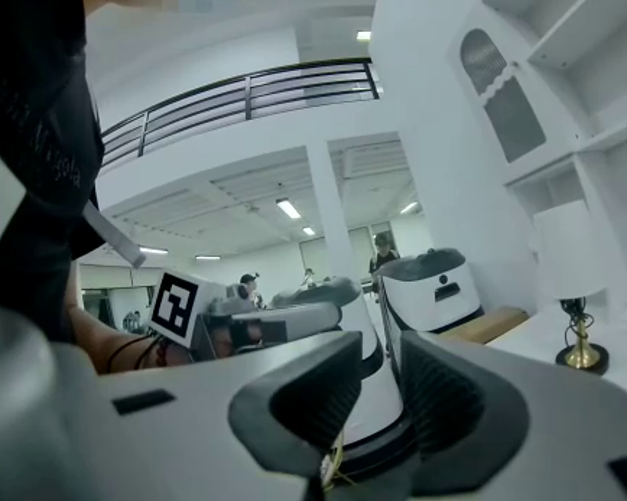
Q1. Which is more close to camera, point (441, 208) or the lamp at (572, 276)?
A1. The lamp at (572, 276).

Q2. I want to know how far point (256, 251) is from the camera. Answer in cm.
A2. The camera is 546.0 cm from point (256, 251).

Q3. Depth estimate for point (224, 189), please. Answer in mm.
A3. About 3171 mm.

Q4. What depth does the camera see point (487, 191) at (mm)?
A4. Estimated at 910 mm.

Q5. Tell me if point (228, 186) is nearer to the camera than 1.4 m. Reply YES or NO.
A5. NO

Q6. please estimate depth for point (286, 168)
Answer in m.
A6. It's roughly 2.857 m from the lens.

